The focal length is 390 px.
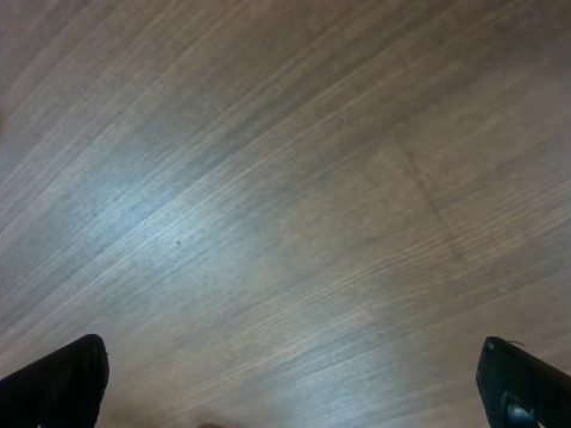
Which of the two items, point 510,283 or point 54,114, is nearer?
point 510,283

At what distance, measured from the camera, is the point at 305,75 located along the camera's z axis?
233mm

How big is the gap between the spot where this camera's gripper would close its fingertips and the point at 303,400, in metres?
0.246

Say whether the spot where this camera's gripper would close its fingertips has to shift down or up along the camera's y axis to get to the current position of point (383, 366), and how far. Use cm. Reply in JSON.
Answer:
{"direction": "down", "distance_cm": 7.9}

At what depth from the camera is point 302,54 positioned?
0.229 meters

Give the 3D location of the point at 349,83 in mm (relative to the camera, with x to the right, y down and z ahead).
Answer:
(38, -78, 229)

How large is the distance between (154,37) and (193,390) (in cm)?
28.0

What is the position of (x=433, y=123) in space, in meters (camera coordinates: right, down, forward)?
(0.088, -0.054, 0.226)

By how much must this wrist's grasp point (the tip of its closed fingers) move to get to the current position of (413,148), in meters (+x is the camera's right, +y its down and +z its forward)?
(0.076, -0.075, 0.138)

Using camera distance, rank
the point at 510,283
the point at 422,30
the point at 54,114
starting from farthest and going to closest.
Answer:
the point at 54,114, the point at 510,283, the point at 422,30

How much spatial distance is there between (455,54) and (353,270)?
147 mm

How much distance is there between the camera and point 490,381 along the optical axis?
0.089 metres

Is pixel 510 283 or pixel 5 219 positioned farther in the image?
pixel 5 219

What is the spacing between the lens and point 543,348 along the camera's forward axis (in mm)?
255

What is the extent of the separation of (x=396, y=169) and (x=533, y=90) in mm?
85

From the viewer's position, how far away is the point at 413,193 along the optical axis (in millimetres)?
241

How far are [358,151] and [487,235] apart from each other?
3.81 inches

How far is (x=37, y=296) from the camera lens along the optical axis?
33.9 cm

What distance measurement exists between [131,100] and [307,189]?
0.134m

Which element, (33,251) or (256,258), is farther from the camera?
(33,251)

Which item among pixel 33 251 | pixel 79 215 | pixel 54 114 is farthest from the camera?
pixel 33 251

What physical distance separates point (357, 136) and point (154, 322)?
22.1cm

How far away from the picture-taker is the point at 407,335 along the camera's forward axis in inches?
10.76

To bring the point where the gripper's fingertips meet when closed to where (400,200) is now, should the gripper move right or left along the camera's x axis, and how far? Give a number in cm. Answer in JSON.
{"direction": "right", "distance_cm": 7.2}

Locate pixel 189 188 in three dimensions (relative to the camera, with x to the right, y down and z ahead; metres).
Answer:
(-0.067, -0.018, 0.274)

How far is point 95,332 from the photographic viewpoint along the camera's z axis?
33.7 centimetres

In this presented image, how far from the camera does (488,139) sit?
8.74 inches
